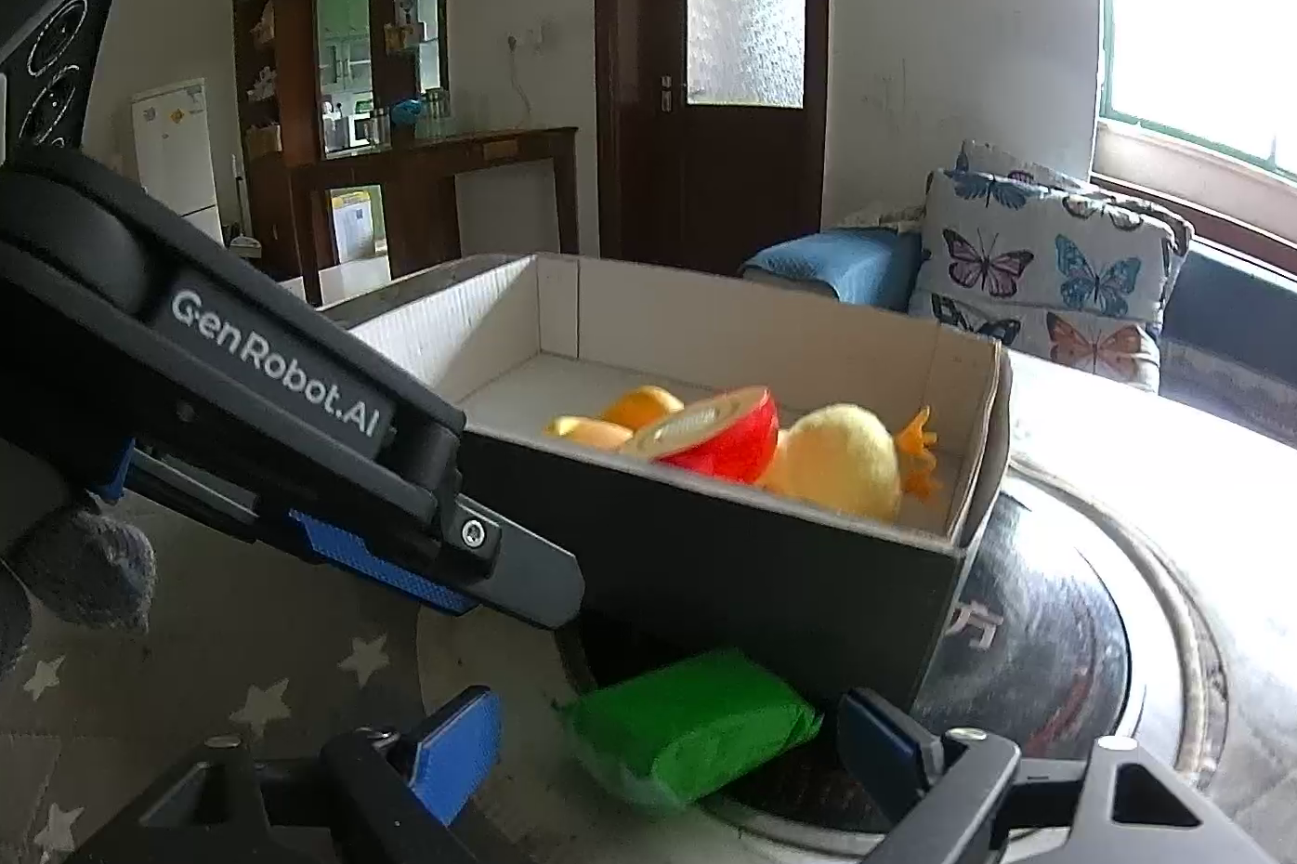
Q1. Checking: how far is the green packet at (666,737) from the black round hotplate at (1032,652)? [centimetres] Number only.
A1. 14.5

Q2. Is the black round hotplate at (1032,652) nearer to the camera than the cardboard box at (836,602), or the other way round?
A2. cardboard box

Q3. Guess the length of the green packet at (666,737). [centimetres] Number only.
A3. 5.7

